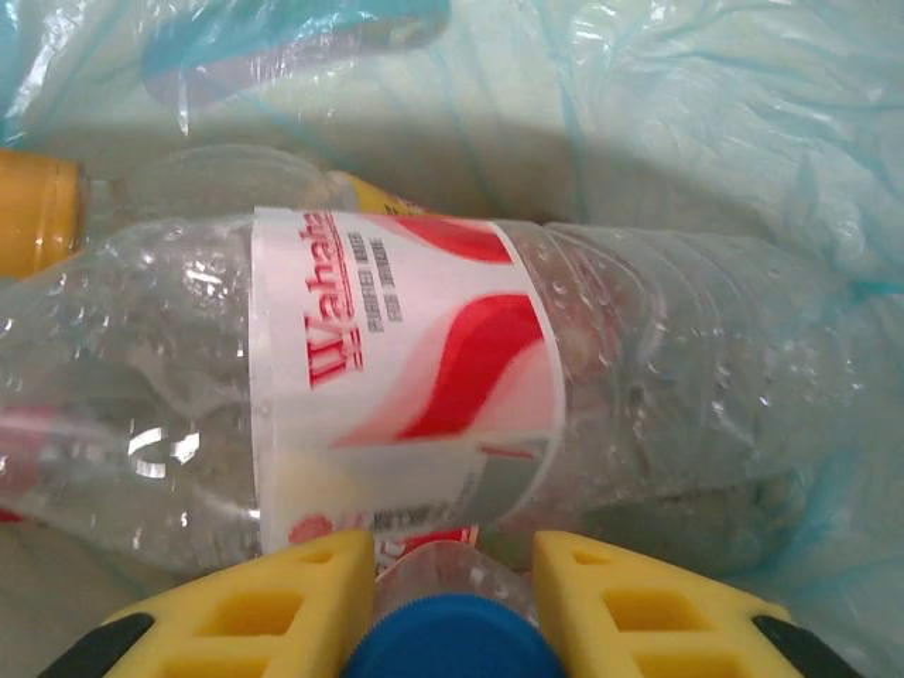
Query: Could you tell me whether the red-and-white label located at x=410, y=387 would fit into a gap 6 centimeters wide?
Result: Yes
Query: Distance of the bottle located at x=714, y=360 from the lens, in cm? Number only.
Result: 12.7
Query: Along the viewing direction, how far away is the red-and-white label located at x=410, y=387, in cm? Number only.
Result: 8.5
